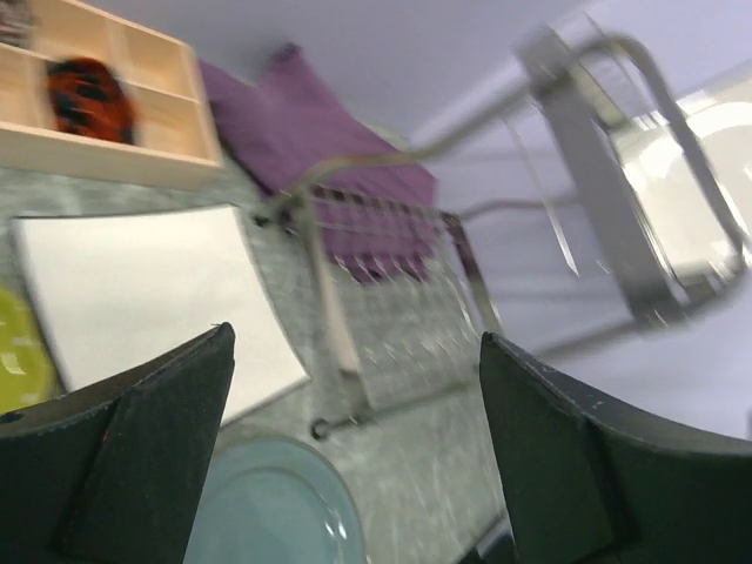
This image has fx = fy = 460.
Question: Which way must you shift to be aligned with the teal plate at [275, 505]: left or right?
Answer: Looks like left.

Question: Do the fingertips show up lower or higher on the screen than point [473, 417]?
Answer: The fingertips are higher in the photo.

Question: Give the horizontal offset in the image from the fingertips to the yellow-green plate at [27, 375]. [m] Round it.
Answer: I'd say 0.23 metres left.

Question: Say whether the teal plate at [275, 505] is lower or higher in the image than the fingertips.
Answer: In the image, the teal plate at [275, 505] appears lower than the fingertips.

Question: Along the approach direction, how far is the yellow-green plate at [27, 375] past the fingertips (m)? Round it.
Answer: Roughly 0.07 metres ahead of the tips.

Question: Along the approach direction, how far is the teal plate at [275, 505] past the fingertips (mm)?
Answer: Approx. 28 millimetres.

